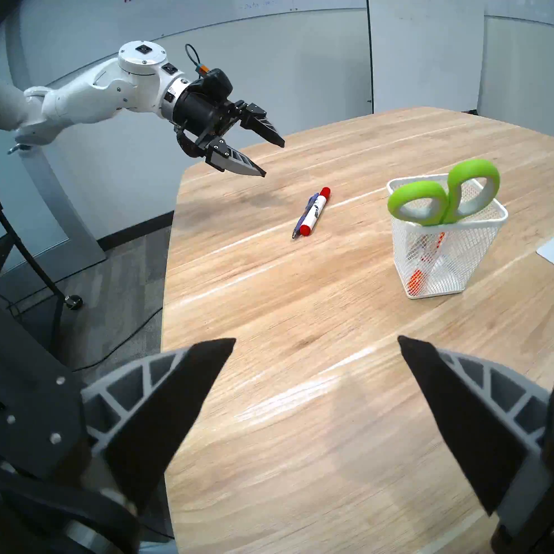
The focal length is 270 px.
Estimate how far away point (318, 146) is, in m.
0.74
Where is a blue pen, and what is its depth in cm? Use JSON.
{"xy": [314, 197], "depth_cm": 49.6}
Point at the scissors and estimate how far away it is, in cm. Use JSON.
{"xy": [446, 208], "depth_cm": 19.9}
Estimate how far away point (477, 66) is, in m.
2.05
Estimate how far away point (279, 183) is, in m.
0.59
